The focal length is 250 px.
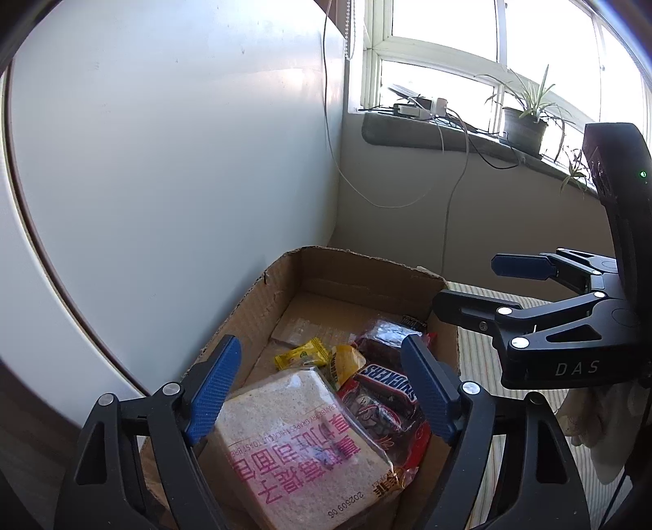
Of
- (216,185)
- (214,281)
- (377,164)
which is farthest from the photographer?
(377,164)

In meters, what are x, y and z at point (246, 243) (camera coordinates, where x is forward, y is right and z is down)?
(0.216, -0.066, -0.025)

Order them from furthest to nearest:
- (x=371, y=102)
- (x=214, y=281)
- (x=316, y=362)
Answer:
1. (x=371, y=102)
2. (x=316, y=362)
3. (x=214, y=281)

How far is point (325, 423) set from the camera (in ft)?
0.413

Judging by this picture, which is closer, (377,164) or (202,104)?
(202,104)

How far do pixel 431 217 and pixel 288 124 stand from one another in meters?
0.472

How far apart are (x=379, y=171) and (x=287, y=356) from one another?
0.511 m

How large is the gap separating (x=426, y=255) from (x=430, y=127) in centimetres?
34.2

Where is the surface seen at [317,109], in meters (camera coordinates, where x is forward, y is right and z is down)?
(0.331, -0.005, -0.251)

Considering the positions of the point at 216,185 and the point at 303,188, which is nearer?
the point at 216,185

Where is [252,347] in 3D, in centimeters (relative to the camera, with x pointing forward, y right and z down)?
(20.6, -6.0, 6.7)

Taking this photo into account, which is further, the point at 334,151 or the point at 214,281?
the point at 334,151

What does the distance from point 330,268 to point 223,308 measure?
0.120 metres

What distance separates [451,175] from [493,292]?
0.347 meters

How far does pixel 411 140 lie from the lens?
0.502 meters

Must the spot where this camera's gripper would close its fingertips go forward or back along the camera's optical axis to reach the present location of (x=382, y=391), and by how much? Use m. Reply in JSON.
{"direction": "forward", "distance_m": 0.040}

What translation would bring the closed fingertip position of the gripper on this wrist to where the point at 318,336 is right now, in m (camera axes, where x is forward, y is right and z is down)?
(0.106, -0.002, 0.028)

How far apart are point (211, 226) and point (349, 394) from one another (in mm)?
160

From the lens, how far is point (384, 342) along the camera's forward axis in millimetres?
187

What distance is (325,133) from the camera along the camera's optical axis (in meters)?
0.399

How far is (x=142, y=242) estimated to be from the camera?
0.102 metres

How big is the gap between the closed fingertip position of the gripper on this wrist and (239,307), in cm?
8.7

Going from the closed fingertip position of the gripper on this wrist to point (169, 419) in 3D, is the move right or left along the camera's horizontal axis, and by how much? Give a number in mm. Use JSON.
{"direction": "left", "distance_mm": 46}

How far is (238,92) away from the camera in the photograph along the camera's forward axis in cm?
14.5

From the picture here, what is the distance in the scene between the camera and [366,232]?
2.208 feet

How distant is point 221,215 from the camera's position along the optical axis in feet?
0.553

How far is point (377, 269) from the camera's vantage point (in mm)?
249
